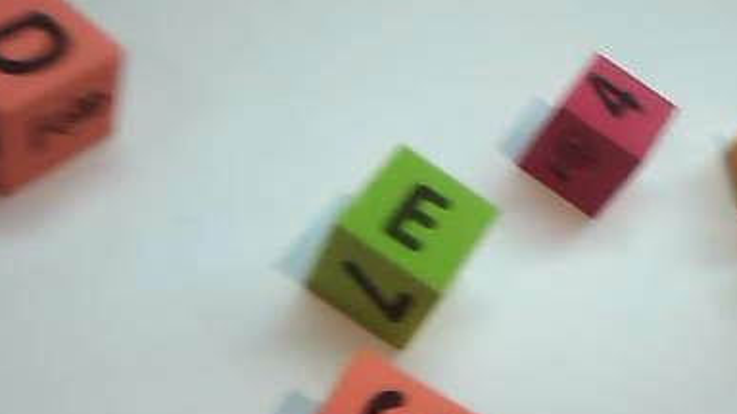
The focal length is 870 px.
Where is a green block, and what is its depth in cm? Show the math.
Location: (404, 238)
Edges: (351, 316), (446, 174)
Apparent size = √((446 − 351)² + (316 − 174)²) = 171 px
Physical size ≈ 6.9 cm
Distance = focal length × physical size / apparent size = 870 × 6.9 / 171 = 35.1 cm
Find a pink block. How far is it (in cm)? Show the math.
Location: (603, 129)
Edges: (556, 193), (637, 81)
Apparent size = √((637 − 556)² + (193 − 81)²) = 138 px
Physical size ≈ 6.9 cm
Distance = focal length × physical size / apparent size = 870 × 6.9 / 138 = 43.5 cm
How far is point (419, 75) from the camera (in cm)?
45.7
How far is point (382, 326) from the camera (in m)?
0.351
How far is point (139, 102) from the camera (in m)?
0.381
